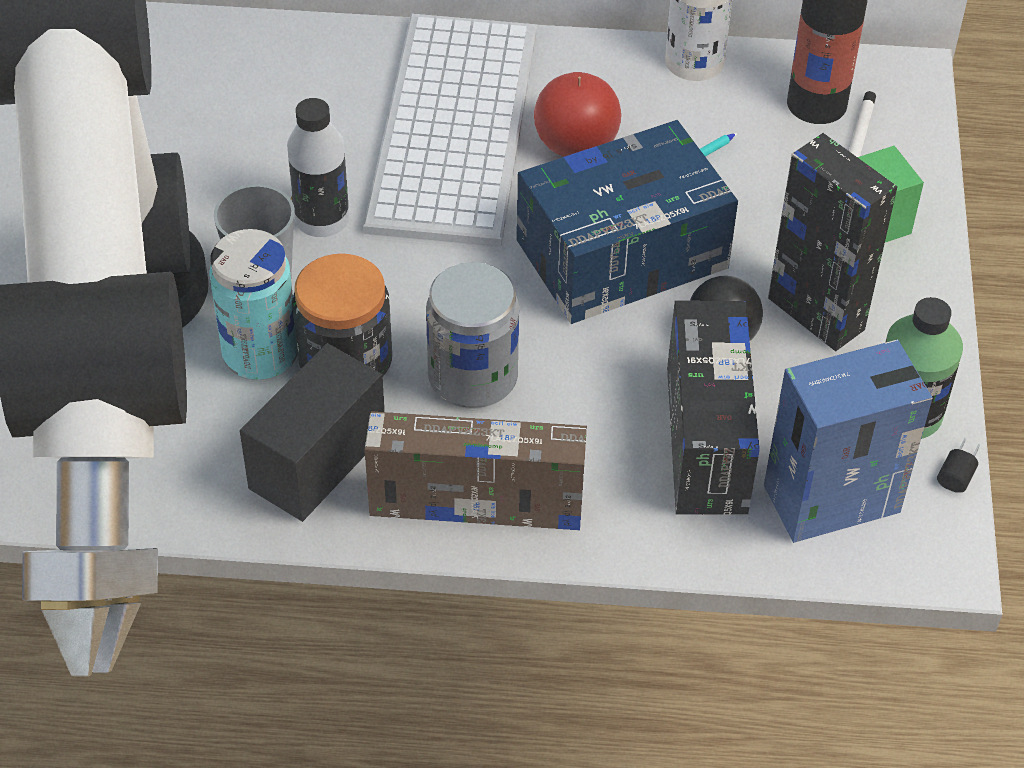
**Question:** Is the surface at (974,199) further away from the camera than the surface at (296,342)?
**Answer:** Yes

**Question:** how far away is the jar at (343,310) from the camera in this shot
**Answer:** That's 1.70 m.

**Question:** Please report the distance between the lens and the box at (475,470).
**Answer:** Close to 1.63 m.

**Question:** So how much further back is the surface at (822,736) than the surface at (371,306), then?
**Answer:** Something like 0.86 m.

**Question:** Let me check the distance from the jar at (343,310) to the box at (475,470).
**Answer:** roughly 0.19 m

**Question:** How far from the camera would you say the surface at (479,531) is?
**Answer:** Its depth is about 1.68 m.

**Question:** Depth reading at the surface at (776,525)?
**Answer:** 1.69 m or so.

